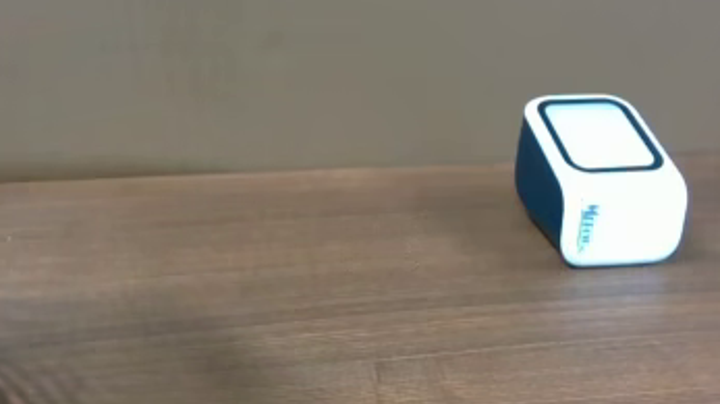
Under 0.8 m from the camera, the spot at [19, 334]? (Y/N)
Y

Could you estimate how far the spot at [23, 241] is from the camera?
0.496 m

How far off is the spot at [436, 330] from whoever took this picture?
0.414 m

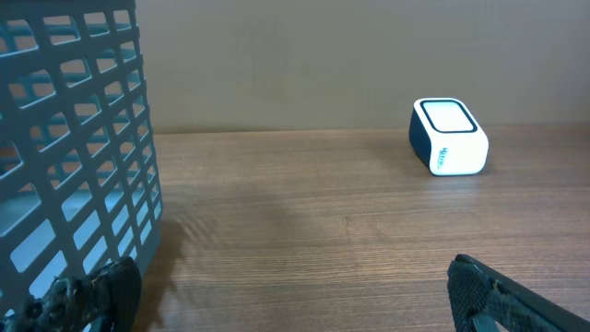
Under 0.3 m from the camera, the spot at [233, 75]? (Y/N)
N

Could you estimate how far the spot at [457, 180] is from the camera?
0.456 m

How far off is the spot at [388, 267] from whoever took this picture?
0.312 m

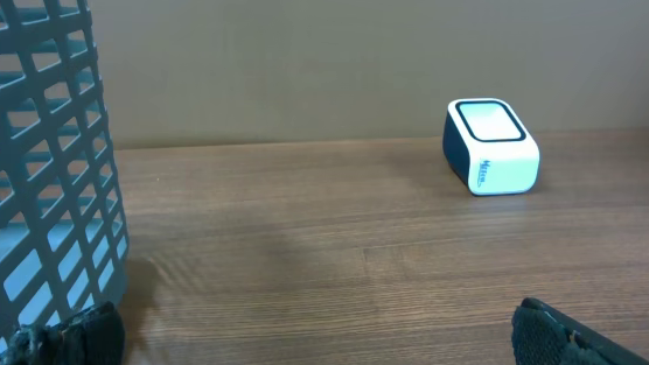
Under 0.2 m from the camera, the spot at [430, 37]? (Y/N)
N

Could you estimate how far the spot at [60, 278] is from the camera?
0.216 m

How far off is the spot at [571, 289] from whoever took this picture?
0.334 m

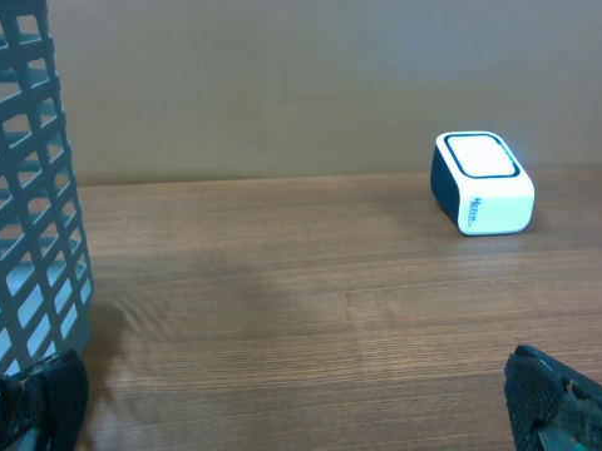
Under 0.69 m from the camera, the spot at [523, 184]? (Y/N)
Y

Could you estimate how far the spot at [275, 44] is from the camera?
0.541 m

How far off is the spot at [297, 108] from whoever took this picture?
0.585 m

